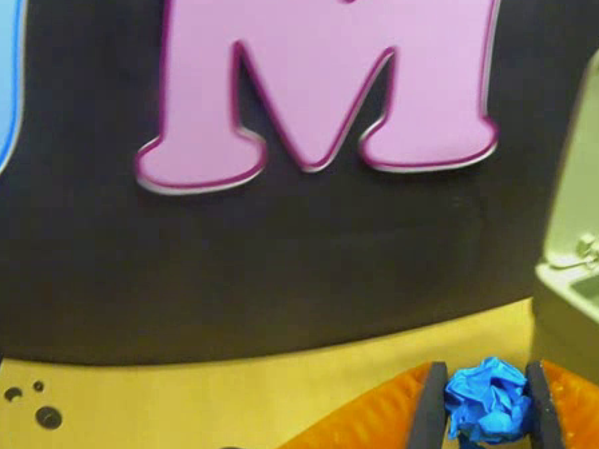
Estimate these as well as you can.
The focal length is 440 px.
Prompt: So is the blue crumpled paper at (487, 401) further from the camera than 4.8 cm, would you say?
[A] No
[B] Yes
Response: B

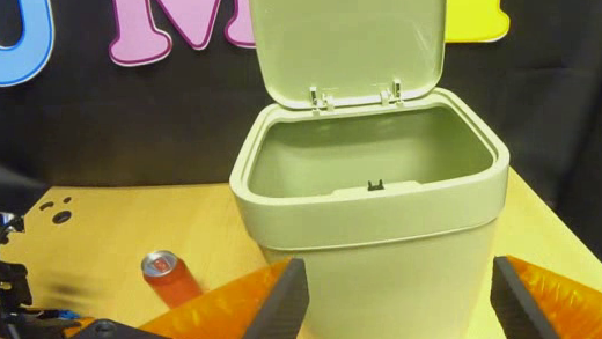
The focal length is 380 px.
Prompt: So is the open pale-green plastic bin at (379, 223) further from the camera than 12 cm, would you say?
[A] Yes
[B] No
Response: A

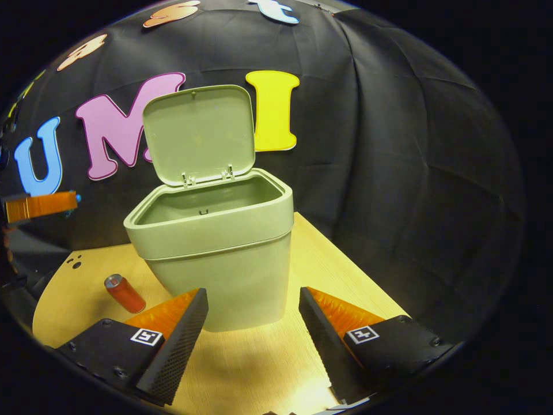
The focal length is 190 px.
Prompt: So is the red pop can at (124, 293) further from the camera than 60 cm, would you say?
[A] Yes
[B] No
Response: B

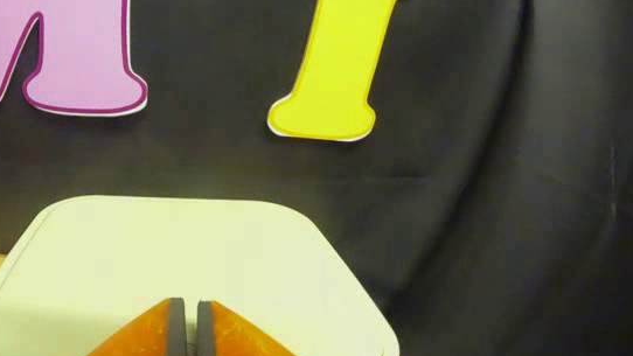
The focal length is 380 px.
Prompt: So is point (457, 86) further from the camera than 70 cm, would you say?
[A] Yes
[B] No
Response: B

